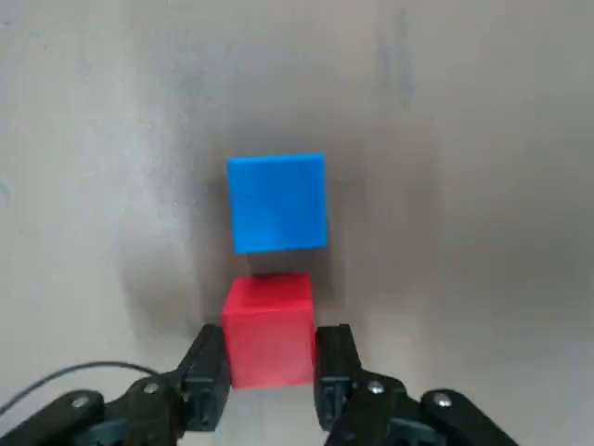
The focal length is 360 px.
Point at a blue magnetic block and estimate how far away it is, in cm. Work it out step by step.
Position in the image: (277, 192)
Opposite edges: (275, 156), (281, 250)
Size in the image = √((281 - 275)² + (250 - 156)²) = 94 px
Physical size ≈ 3.4 cm
Distance from the camera = focal length · physical size / size in the image = 360 · 3.4 / 94 = 13.0 cm
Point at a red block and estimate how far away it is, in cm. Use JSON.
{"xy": [269, 327], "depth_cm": 13.0}
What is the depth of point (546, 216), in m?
0.18
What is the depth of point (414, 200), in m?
0.17
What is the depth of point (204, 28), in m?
0.15
